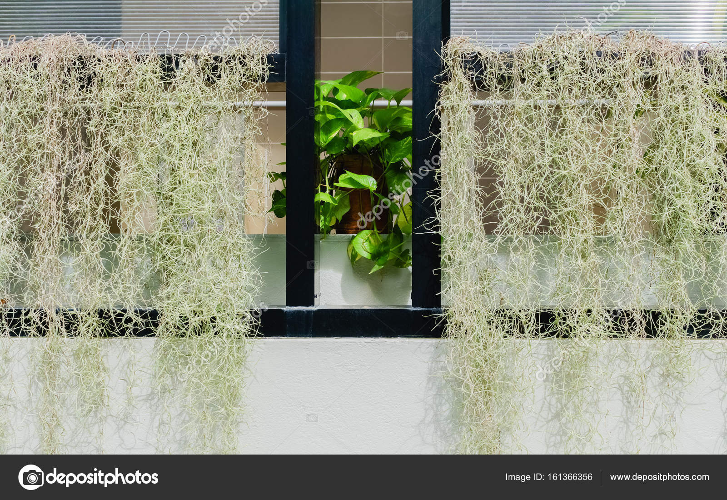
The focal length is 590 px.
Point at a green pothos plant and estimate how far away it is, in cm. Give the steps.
Pixel: (374, 176)
Edges: (352, 72), (371, 272)
Apparent span = √((371 − 352)² + (272 − 72)²) = 201 px
Actual span ≈ 62.2 cm
Distance = focal length × actual span / apparent span = 590 × 62.2 / 201 = 182.6 cm
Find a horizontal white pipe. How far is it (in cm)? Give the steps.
Pixel: (475, 102)
Edges: (234, 105), (609, 102)
Apparent span = √((609 − 234)² + (105 − 102)²) = 375 px
Actual span ≈ 101.4 cm
Distance = focal length × actual span / apparent span = 590 × 101.4 / 375 = 159.5 cm
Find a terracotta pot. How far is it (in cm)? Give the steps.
Pixel: (361, 195)
Edges: (357, 155), (365, 228)
Apparent span = √((365 − 357)² + (228 − 155)²) = 73 px
Actual span ≈ 23.7 cm
Distance = focal length × actual span / apparent span = 590 × 23.7 / 73 = 191.5 cm
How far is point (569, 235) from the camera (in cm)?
156.8
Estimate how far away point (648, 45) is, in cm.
156.9
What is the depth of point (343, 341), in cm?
166.8
